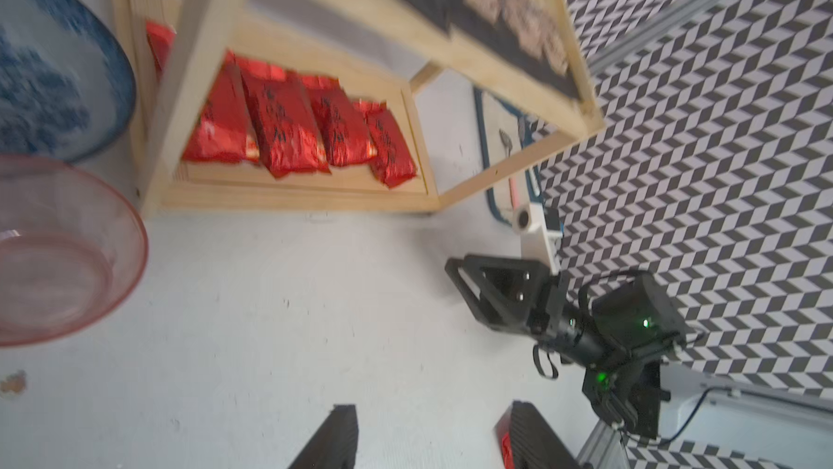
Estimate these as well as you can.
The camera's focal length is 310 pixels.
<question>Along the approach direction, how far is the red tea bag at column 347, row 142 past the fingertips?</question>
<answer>9.8 inches</answer>
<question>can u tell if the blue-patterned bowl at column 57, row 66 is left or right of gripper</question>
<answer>left</answer>
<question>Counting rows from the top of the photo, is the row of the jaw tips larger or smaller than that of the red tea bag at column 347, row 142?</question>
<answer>larger</answer>
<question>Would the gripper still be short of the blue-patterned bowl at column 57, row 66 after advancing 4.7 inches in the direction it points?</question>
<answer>yes</answer>
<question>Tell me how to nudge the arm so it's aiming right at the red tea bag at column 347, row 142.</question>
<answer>left 2.7 inches; up 1.0 inches</answer>
